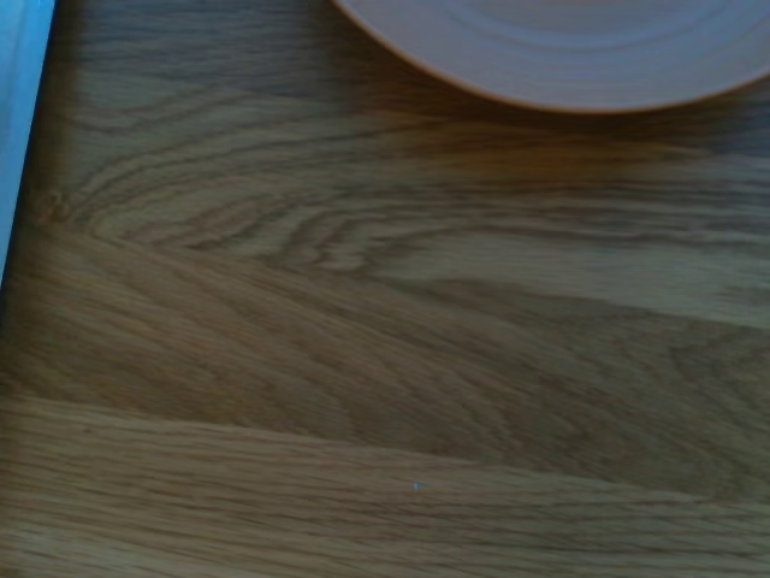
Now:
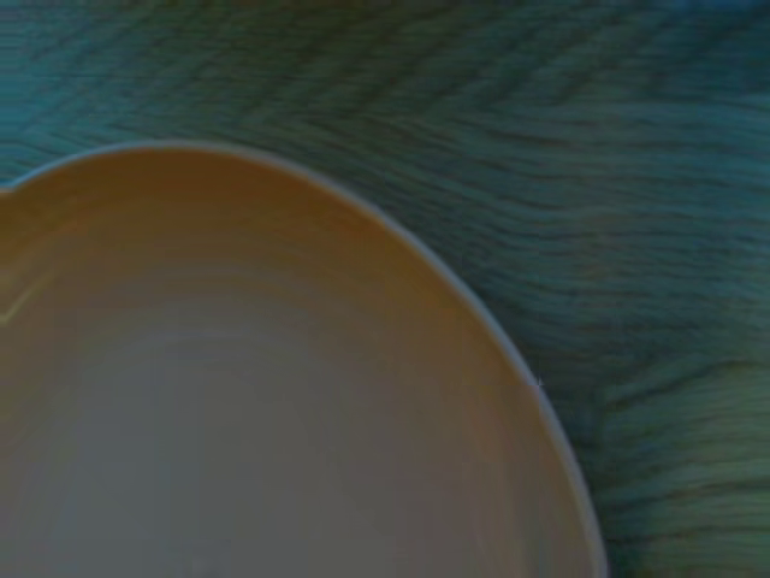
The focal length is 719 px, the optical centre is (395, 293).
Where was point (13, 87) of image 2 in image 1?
out of view
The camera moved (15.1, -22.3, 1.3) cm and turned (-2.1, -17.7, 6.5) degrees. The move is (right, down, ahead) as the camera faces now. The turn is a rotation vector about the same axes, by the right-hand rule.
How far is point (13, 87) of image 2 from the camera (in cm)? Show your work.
Match in image 1: out of view, so can't triangulate
Depth ≈ 20.4 cm
